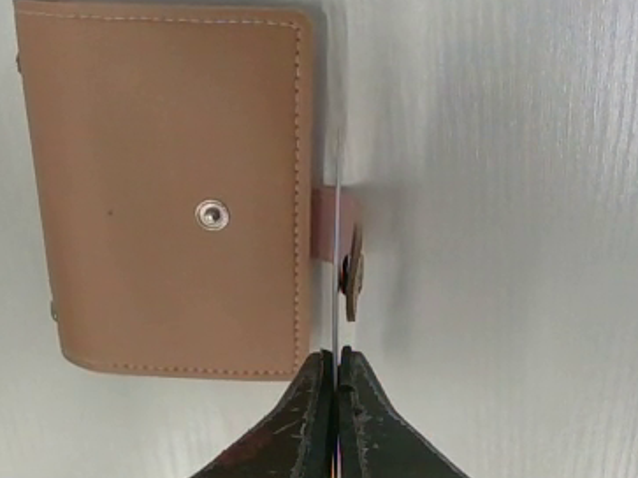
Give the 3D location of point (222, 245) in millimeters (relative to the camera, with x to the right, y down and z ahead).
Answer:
(-26, 2, 188)

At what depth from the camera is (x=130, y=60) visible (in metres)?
0.172

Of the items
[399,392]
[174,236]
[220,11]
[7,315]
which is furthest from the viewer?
[7,315]

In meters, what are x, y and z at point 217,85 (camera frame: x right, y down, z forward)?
(-0.025, -0.037, 0.171)

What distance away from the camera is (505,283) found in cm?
19.1

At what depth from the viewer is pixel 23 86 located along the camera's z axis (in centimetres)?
18.4

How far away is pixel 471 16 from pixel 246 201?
73mm

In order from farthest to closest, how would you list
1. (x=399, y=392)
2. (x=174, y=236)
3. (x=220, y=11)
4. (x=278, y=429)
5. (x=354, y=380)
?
(x=399, y=392) → (x=174, y=236) → (x=220, y=11) → (x=354, y=380) → (x=278, y=429)

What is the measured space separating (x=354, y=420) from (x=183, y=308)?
10.7 cm

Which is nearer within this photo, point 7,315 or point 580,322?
point 580,322

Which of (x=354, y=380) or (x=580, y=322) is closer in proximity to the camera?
(x=354, y=380)

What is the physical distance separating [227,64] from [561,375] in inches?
5.04

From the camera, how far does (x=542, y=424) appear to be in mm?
206

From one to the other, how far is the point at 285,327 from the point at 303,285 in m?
0.014

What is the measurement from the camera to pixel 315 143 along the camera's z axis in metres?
0.188

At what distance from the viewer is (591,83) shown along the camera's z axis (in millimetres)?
167

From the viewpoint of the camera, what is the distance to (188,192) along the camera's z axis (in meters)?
0.184

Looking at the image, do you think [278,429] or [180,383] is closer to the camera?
[278,429]

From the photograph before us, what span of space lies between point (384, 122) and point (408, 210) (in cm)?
2.5

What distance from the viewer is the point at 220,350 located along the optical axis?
20.2cm

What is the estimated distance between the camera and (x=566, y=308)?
19.0 centimetres

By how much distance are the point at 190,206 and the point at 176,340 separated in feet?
0.139

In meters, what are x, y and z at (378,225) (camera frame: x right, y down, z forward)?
(0.017, -0.004, 0.193)
